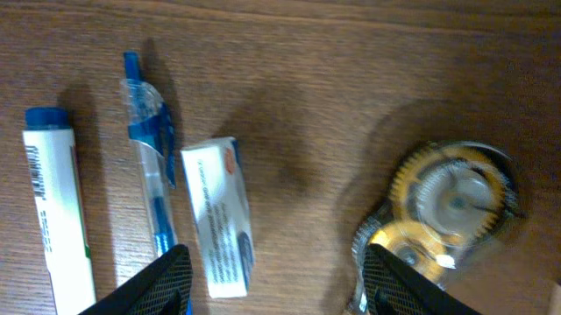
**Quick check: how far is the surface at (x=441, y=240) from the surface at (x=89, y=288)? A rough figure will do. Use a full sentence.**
Taking depth into account, the surface at (x=441, y=240) and the surface at (x=89, y=288) are 0.15 meters apart.

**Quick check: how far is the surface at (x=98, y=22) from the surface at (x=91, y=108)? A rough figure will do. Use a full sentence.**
Taking depth into account, the surface at (x=98, y=22) and the surface at (x=91, y=108) are 0.04 meters apart.

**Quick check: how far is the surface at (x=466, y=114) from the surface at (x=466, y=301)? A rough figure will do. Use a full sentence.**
Taking depth into account, the surface at (x=466, y=114) and the surface at (x=466, y=301) are 0.08 meters apart.

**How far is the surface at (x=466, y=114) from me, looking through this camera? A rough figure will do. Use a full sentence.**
In this image, the depth of the surface at (x=466, y=114) is roughly 0.11 meters.

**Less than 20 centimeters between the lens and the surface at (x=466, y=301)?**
Yes.

